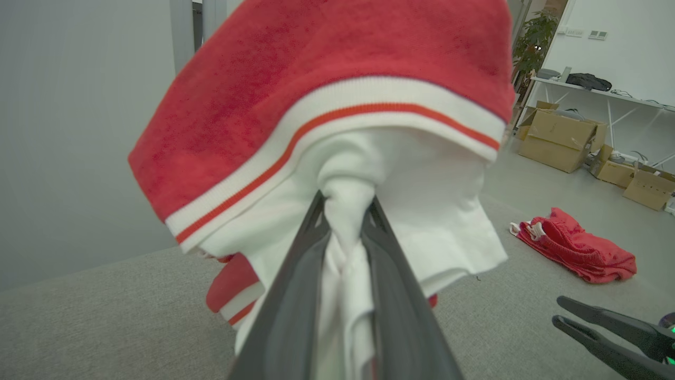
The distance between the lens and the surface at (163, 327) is 21 centimetres.
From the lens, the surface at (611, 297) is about 34 centimetres away.
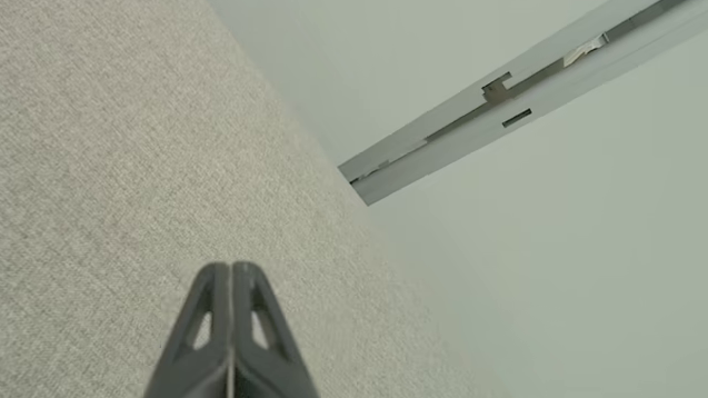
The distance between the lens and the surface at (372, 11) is 67 centimetres.
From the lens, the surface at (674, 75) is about 71 centimetres away.
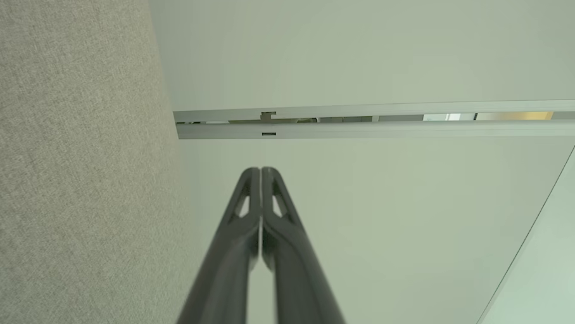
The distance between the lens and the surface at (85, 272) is 21 centimetres.
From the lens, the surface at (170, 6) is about 59 centimetres away.
